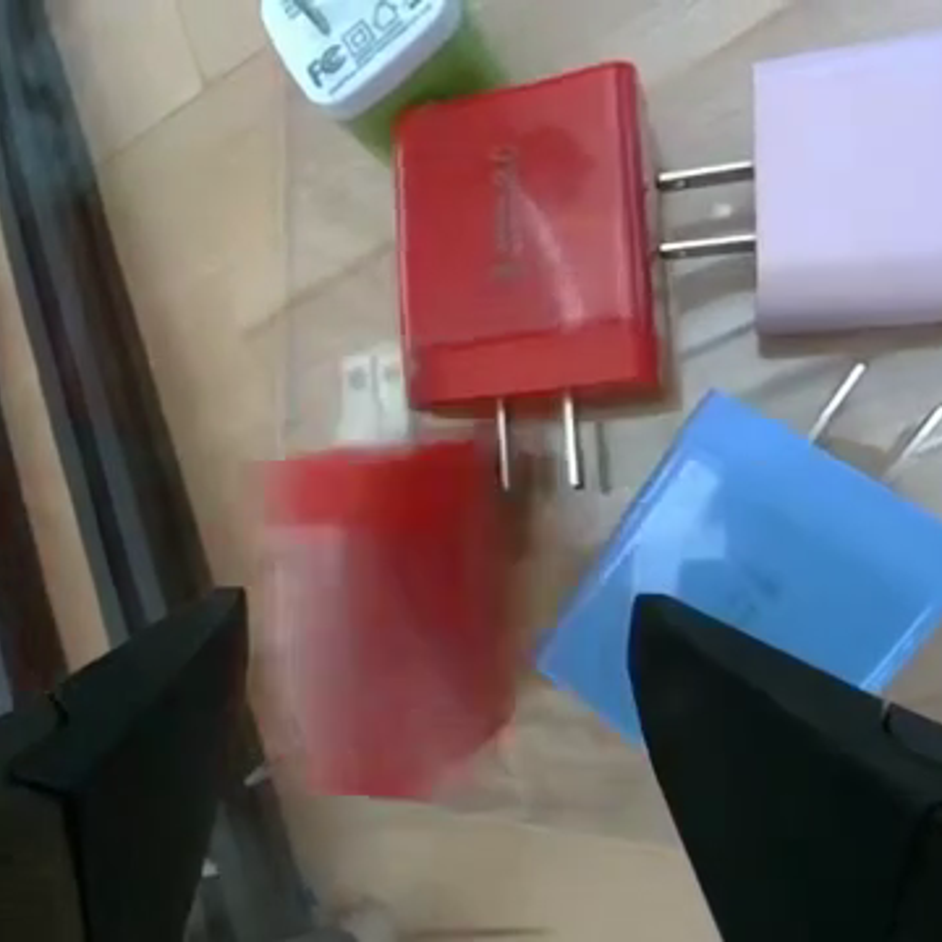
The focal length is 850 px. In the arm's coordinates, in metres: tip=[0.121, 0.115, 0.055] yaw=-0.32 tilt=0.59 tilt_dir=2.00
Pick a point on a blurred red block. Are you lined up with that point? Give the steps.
Blurred red block: pixel (388, 616)
Where the gripper would land: (552, 594)
Offset right in the image ≈ -0.022 m
Offset up in the image ≈ -0.002 m
Image right, in the arm's axes = (cos(yaw), sin(yaw)) = (cos(-0.32), sin(-0.32)) = (0.949, -0.315)
Image up, in the arm's axes = (-sin(yaw), cos(yaw)) = (0.315, 0.949)
Move = offset right · image right + offset up · image up = -0.022 · (0.949, -0.315) + (-0.002) · (0.315, 0.949) = (-0.022, 0.005) m
Target = tip + move = (0.121, 0.115) + (-0.022, 0.005) = (0.099, 0.120) m
Length of the move = √((-0.022)² + 0.005²) = 0.023 m
Lined up (within 0.02 m)? 0.023 ≥ 0.02, so no
